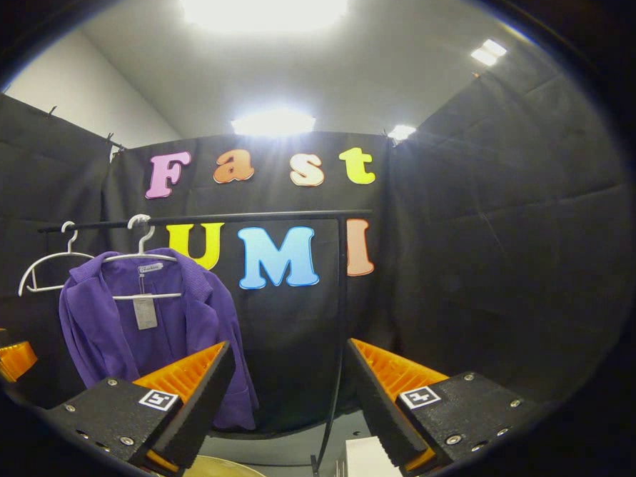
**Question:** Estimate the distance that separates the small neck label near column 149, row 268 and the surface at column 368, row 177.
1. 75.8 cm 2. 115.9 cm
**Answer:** 2.

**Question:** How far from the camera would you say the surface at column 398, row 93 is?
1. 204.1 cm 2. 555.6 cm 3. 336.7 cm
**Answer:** 1.

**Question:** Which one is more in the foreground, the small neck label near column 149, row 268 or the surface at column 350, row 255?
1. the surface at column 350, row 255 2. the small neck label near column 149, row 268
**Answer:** 2.

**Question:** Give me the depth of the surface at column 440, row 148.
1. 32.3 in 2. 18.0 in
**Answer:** 1.

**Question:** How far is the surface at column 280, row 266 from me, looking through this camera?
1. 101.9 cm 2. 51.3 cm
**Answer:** 1.

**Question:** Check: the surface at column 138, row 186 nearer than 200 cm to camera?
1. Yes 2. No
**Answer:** 1.

